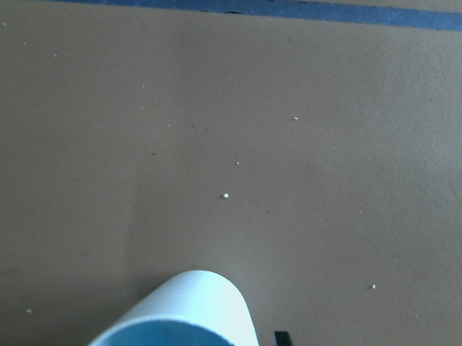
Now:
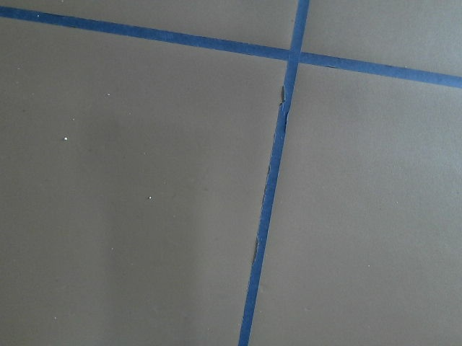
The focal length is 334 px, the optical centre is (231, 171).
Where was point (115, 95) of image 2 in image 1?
[307, 119]
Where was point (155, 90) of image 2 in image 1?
[375, 106]
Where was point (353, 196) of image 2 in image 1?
out of view
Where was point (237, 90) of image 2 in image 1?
out of view
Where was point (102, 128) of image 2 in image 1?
[286, 175]
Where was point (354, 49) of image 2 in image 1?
out of view
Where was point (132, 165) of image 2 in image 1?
[340, 233]
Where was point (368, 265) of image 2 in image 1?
out of view
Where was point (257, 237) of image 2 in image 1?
out of view
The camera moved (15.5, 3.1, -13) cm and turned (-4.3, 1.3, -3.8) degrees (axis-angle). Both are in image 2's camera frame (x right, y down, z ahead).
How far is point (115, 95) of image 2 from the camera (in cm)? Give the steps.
In image 1: (307, 119)
Lens distortion: small
Without the rotation = (307, 119) rotated by (4.3, -1.3, 3.8) degrees = (304, 98)
Parallax in x = 304 - 115 = 189 px
Pixels from centre = 304 - 231 = 73 px
Depth = (focal length · move right - pixels from centre · move ahead) / parallax = (334 · 15.5 - 73 · (-13)) / 189 = (5177 - (-949)) / 189 = 6126 / 189 = 32.4 cm
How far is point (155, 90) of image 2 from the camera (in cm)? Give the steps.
In image 1: (375, 106)
Lens distortion: small
Without the rotation = (375, 106) rotated by (4.3, -1.3, 3.8) degrees = (373, 90)
Parallax in x = 373 - 155 = 218 px
Pixels from centre = 373 - 231 = 142 px
Depth = (focal length · move right - pixels from centre · move ahead) / parallax = (334 · 15.5 - 142 · (-13)) / 218 = (5177 - (-1846)) / 218 = 7023 / 218 = 32.2 cm
